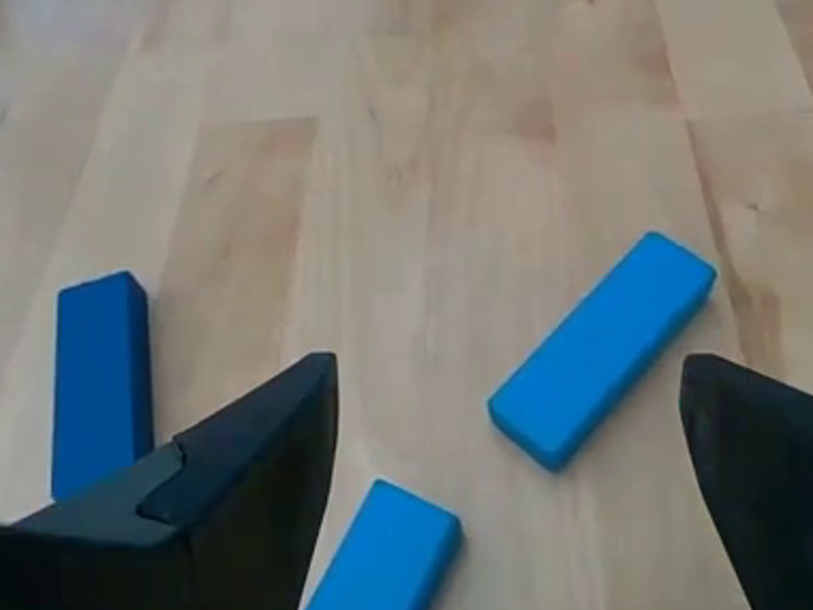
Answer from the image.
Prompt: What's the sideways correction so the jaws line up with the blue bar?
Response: Right: 34 millimetres

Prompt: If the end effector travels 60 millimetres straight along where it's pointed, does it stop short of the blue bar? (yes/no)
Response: Yes

